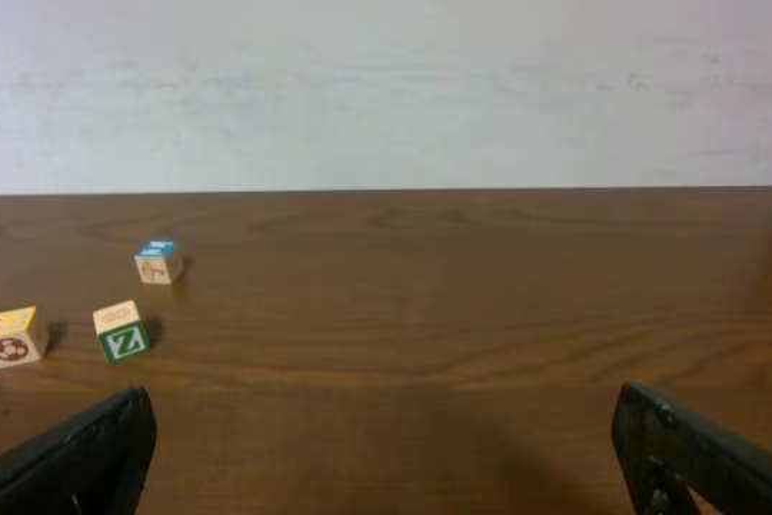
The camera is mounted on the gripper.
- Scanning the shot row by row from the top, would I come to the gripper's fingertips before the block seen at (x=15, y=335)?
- No.
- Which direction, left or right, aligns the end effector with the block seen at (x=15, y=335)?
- Easy: left.
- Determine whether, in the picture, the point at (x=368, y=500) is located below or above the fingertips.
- In the picture, the point at (x=368, y=500) is below the fingertips.
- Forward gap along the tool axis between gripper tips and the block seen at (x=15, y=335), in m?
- Close to 0.207 m.
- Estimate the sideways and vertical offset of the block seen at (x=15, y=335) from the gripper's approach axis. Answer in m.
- It's 0.264 m to the left and 0.121 m down.
